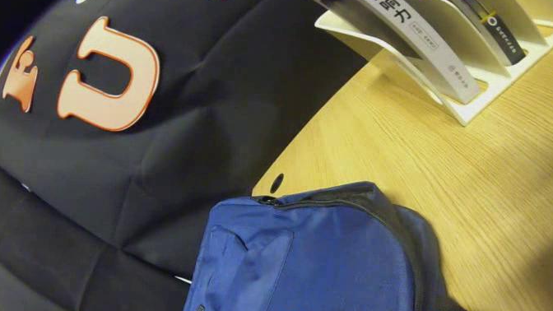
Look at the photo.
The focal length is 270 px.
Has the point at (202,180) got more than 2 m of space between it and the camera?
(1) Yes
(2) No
2
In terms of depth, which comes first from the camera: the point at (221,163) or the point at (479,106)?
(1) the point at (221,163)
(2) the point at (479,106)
2
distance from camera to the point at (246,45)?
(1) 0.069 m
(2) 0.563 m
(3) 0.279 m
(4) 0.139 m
2
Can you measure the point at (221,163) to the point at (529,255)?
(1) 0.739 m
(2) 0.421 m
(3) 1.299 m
1
